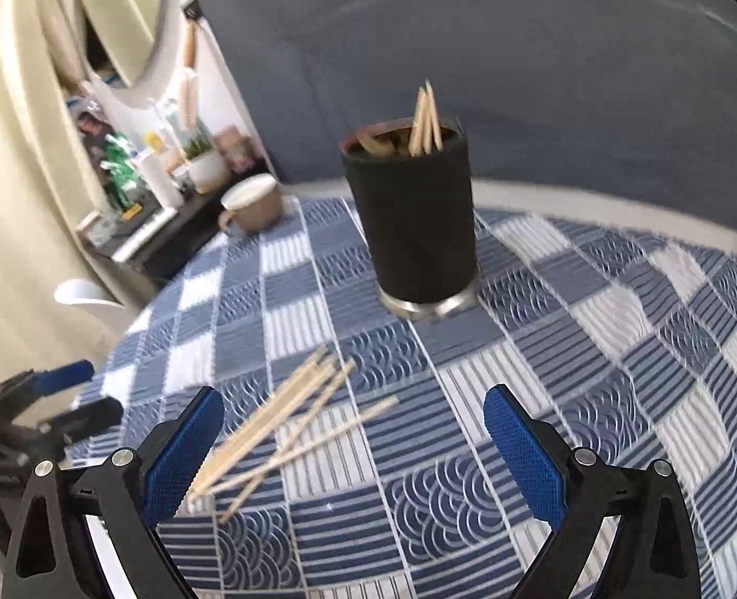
Check the photo: how much farther is the surface at column 225, row 94 than the surface at column 537, row 484 in mm?
~468 mm
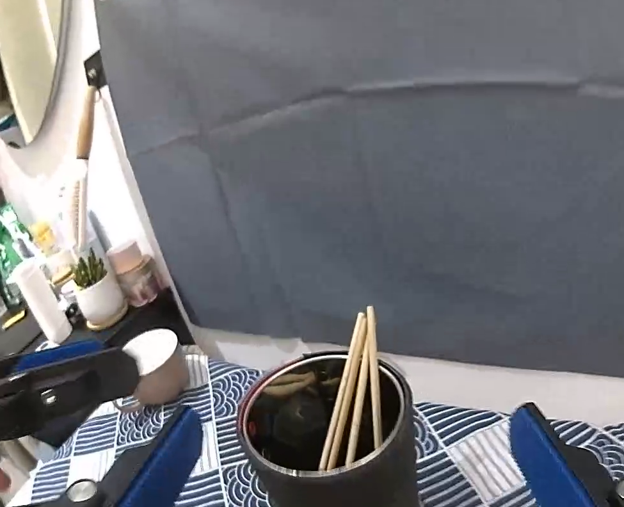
Check the photo: how much farther is the surface at column 78, row 163 than the surface at column 400, row 445 in mm?
~324 mm
